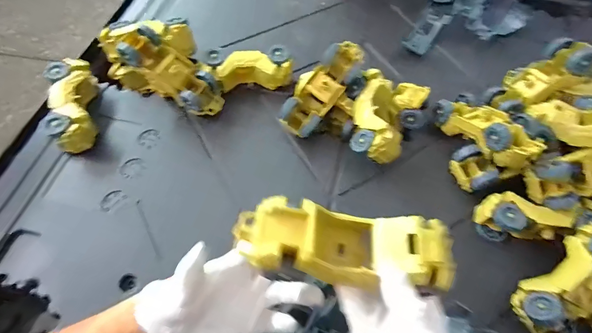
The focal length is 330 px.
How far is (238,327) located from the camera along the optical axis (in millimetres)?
311

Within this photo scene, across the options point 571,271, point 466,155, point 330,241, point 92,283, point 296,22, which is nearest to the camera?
point 330,241

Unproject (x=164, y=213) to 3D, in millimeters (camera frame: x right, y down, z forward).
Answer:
(-202, 72, 506)

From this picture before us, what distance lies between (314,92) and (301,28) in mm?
226

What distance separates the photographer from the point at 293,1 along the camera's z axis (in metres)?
0.722

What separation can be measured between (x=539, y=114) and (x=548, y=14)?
451 millimetres

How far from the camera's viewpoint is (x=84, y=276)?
460 millimetres

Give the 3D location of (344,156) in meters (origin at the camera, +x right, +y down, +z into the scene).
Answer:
(0.082, -0.017, 0.552)

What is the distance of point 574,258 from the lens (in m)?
0.415

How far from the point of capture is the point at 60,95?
0.534 m

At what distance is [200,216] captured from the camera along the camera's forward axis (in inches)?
19.97

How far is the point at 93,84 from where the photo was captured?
0.596 meters

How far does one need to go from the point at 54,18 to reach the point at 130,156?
842mm

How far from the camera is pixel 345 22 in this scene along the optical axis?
0.695m

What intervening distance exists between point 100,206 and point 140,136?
12.9cm

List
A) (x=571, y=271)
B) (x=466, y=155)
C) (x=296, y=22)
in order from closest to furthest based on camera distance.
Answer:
(x=571, y=271) → (x=466, y=155) → (x=296, y=22)

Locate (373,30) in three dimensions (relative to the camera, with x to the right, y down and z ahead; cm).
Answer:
(16.3, -28.4, 68.7)

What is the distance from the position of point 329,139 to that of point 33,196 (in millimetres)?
478

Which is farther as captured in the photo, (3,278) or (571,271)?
(3,278)

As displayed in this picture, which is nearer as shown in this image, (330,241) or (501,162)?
(330,241)

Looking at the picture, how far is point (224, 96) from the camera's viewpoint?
0.578m

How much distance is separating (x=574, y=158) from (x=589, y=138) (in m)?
0.031

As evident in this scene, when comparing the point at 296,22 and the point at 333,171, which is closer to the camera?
the point at 333,171
